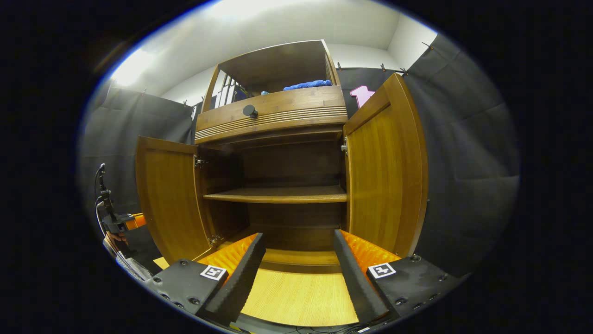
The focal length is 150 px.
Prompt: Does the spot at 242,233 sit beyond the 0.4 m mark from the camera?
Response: yes

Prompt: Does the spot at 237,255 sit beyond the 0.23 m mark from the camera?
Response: no

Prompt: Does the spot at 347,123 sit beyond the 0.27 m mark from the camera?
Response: yes

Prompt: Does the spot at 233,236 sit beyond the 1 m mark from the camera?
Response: no

